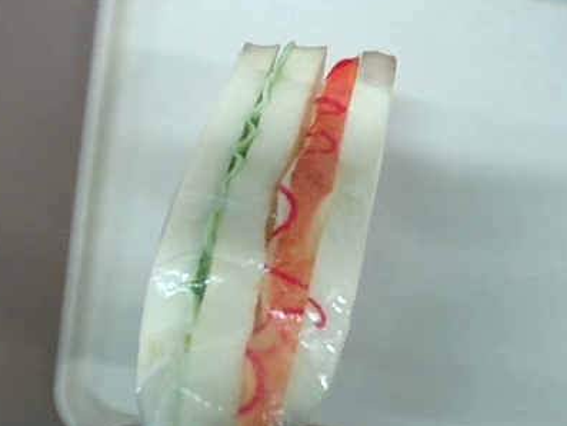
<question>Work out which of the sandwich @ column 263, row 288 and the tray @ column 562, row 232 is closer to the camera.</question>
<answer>the sandwich</answer>
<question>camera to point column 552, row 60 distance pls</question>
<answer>~0.235 m</answer>
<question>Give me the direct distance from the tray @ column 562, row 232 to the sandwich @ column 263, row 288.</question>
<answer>~0.194 m</answer>
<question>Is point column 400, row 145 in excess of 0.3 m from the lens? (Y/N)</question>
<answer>N</answer>
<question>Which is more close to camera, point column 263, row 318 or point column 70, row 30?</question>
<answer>point column 263, row 318</answer>
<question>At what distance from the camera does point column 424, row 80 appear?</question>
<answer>~0.239 m</answer>
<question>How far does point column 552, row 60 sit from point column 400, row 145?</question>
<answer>~0.071 m</answer>
